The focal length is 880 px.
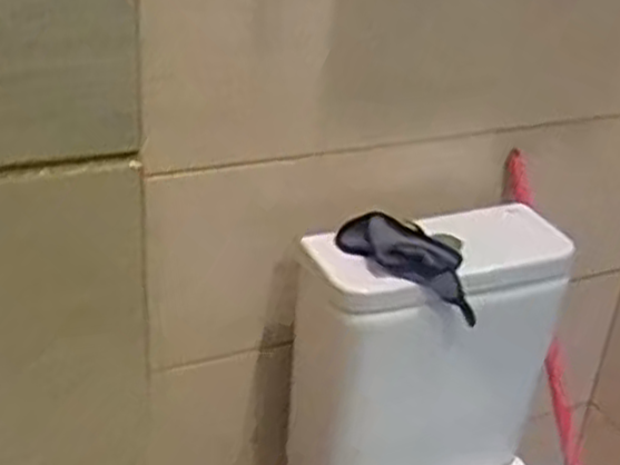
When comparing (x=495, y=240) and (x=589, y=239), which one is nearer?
(x=495, y=240)

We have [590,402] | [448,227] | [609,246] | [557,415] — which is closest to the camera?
[448,227]

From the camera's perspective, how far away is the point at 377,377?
1.40 meters

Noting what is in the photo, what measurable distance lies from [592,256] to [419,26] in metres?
0.55

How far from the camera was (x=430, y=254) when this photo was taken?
113.3cm

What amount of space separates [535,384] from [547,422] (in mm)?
67

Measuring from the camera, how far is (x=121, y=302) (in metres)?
0.45

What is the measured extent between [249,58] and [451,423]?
68.4cm

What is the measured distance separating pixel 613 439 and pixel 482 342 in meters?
0.53

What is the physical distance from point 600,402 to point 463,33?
2.617ft

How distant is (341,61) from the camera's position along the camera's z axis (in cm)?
148.1

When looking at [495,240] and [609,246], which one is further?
[609,246]

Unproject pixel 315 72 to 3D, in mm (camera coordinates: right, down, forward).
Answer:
(7, -210, 1164)

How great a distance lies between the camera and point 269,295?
4.264 ft

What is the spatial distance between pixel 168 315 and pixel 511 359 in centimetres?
54.0

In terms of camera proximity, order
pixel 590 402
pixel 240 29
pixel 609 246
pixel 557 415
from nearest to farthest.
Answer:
1. pixel 240 29
2. pixel 557 415
3. pixel 609 246
4. pixel 590 402

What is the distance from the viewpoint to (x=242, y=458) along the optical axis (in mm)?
1433

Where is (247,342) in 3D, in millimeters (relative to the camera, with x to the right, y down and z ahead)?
(-95, 166, 1340)

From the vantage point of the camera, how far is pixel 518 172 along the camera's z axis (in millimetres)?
1324

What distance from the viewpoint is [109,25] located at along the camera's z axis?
0.37 meters

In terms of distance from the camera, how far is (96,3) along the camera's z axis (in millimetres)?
361

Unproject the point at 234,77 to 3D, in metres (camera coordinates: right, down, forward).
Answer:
(-0.097, -0.198, 1.126)

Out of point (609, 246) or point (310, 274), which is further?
point (609, 246)
